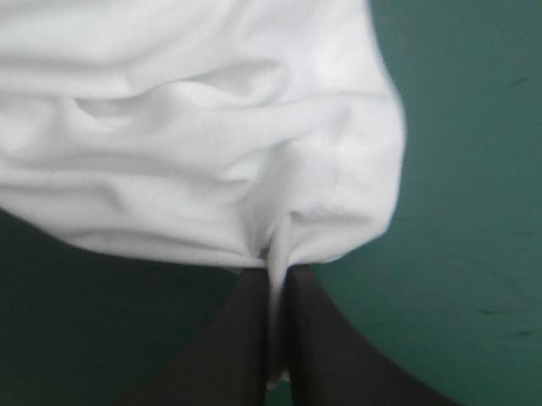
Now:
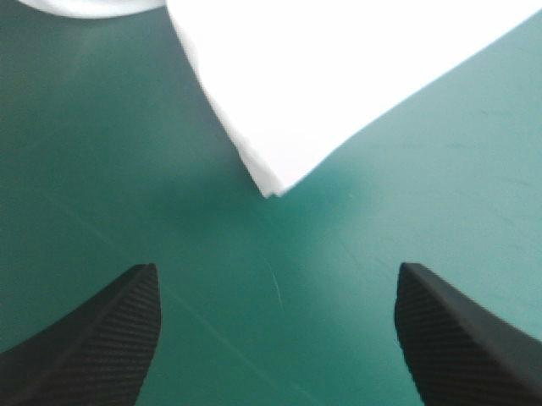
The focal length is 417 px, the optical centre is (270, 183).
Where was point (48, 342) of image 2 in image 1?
on the gripper
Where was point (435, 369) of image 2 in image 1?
on the gripper
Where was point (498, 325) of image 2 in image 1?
on the gripper
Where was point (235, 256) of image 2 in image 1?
out of view
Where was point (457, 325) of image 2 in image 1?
on the gripper
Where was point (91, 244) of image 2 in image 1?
out of view
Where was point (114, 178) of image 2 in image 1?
out of view
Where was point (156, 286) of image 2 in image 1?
on the gripper
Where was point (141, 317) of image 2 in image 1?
on the gripper
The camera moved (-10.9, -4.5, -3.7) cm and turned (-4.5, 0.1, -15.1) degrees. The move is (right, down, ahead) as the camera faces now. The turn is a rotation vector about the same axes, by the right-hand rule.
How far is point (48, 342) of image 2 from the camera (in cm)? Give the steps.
Match in image 1: it moves with the camera, so can't triangulate
Depth by eye ≈ 7.9 cm
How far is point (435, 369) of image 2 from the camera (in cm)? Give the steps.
Match in image 1: it moves with the camera, so can't triangulate
Depth by eye ≈ 9.7 cm
